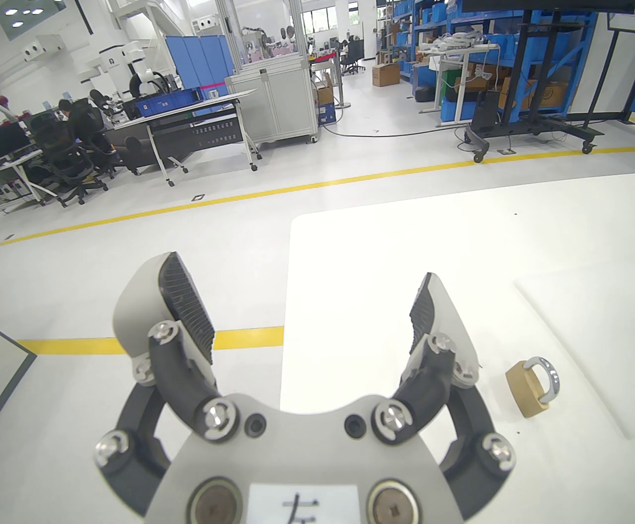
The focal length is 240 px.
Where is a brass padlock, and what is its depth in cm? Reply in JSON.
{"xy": [528, 392], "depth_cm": 20.5}
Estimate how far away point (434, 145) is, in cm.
231.2
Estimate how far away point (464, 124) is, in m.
2.586
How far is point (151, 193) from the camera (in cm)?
266.8
